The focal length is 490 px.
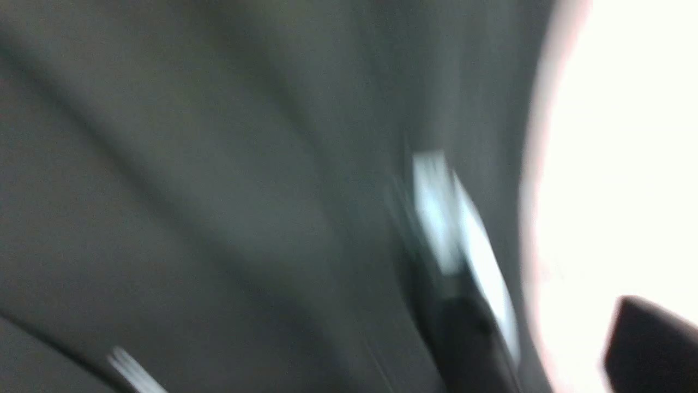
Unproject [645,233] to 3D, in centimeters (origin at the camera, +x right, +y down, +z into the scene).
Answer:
(12.6, 1.2, 21.8)

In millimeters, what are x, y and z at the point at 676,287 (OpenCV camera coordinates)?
(143, 37, 224)

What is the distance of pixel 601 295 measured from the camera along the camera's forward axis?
0.222 meters

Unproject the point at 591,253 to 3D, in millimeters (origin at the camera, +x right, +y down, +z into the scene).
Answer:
(102, 21, 218)

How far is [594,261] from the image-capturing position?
21.9 cm

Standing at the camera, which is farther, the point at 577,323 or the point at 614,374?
the point at 577,323

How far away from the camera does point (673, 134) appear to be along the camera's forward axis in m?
0.210

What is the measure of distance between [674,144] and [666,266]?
54 mm

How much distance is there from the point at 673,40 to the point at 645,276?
0.101m

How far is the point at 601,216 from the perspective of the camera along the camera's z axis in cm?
21.5

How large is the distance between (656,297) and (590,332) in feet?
0.110

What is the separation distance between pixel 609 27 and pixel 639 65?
0.069 ft

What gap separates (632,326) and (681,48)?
0.156 meters

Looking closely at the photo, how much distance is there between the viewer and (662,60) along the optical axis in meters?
0.204

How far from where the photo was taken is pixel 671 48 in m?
0.203

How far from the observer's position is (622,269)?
22.1cm

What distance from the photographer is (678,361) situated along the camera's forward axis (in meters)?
0.086

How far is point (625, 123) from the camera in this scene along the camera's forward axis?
20.8 cm

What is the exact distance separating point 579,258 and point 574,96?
2.78 inches
